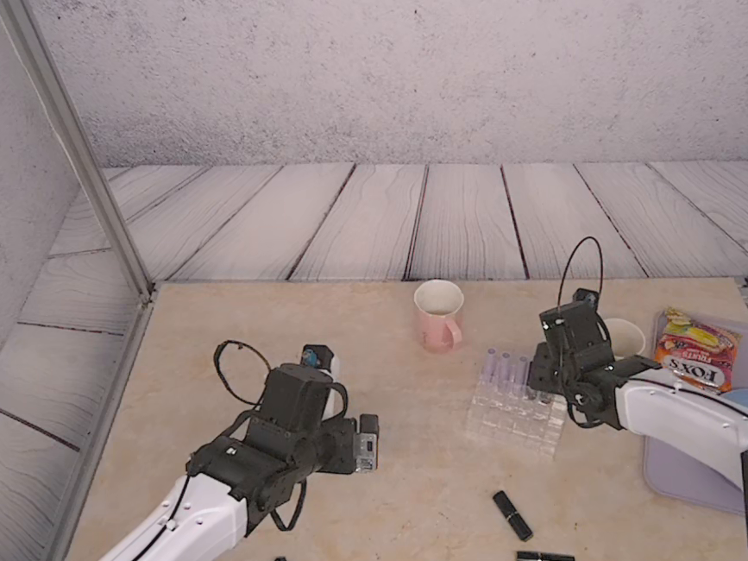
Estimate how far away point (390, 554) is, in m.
0.903
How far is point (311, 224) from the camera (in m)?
1.174
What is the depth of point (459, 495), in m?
0.954
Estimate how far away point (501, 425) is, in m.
1.006
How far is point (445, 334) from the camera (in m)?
1.050
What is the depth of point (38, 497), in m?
0.943
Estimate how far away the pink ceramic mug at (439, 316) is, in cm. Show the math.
Actual size ≈ 12.8 cm
Opposite edges: (439, 278), (439, 355)
Size in pixels = 355 − 278 = 77 px
Focal length ≈ 650 px
Depth = focal length × actual size / size in pixels = 650 × 12.8 / 77 = 108.1 cm
